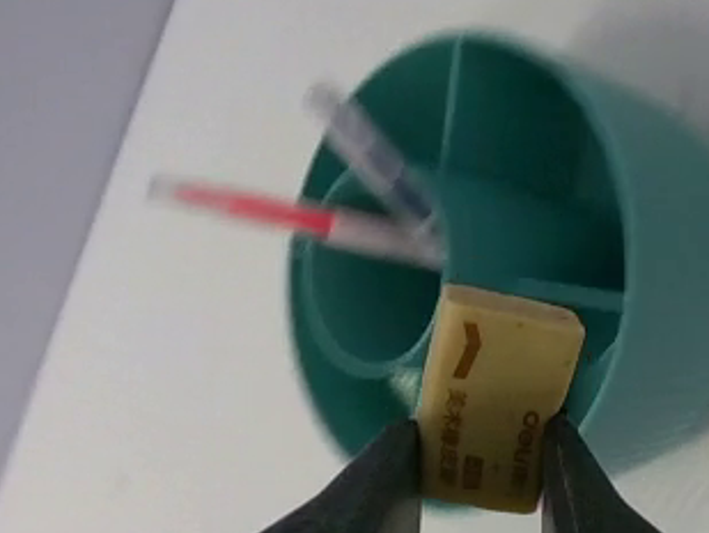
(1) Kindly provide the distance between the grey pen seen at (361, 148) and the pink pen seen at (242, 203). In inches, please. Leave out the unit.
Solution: 2.4
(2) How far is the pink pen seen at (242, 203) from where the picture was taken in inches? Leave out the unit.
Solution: 10.7
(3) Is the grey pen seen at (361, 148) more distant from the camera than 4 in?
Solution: Yep
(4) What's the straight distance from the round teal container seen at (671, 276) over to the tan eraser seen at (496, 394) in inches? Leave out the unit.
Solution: 4.4
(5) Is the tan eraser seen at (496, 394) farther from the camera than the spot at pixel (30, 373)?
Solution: Nope
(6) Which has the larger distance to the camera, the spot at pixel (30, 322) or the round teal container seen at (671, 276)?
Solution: spot at pixel (30, 322)
